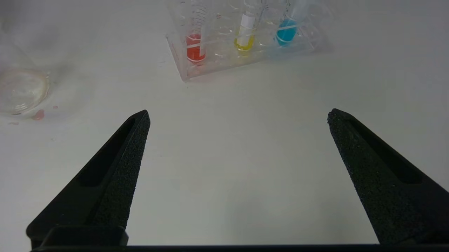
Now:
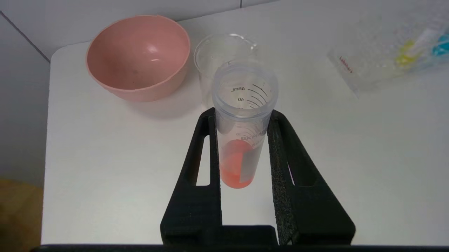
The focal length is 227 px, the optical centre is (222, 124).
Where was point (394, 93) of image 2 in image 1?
[231, 88]
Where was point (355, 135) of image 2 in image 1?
[174, 135]
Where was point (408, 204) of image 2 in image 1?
[209, 212]
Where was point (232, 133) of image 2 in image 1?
moved
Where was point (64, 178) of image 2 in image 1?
out of view
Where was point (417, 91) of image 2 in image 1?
[256, 86]
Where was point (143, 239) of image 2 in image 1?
out of view
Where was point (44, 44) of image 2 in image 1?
out of view
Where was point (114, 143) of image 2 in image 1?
out of view
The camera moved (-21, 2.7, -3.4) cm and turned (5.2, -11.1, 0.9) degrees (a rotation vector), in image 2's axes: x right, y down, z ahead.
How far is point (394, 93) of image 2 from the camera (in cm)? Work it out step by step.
Same point in image 1: (231, 88)
Lens distortion: small
Without the rotation = (231, 88) rotated by (-5.2, 11.1, -0.9) degrees = (275, 108)
Disparity in x = 275 − 394 = -119 px
Pixels from centre = 275 − 222 = 53 px
Depth = (focal length × move right − pixels from centre × move ahead) ÷ disparity = (227 × (-21) − 53 × (-3.4)) ÷ (-119) = (-4767 − (-180.2)) ÷ (-119) = -4586.8 ÷ (-119) = 38.5 cm
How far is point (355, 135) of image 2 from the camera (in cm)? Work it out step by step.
Same point in image 1: (174, 135)
Lens distortion: small
Without the rotation = (174, 135) rotated by (-5.2, 11.1, -0.9) degrees = (219, 156)
Disparity in x = 219 − 355 = -136 px
Pixels from centre = 219 − 222 = -3 px
Depth = (focal length × move right − pixels from centre × move ahead) ÷ disparity = (227 × (-21) − (-3) × (-3.4)) ÷ (-136) = (-4767 − 10.2) ÷ (-136) = -4777.2 ÷ (-136) = 35.1 cm
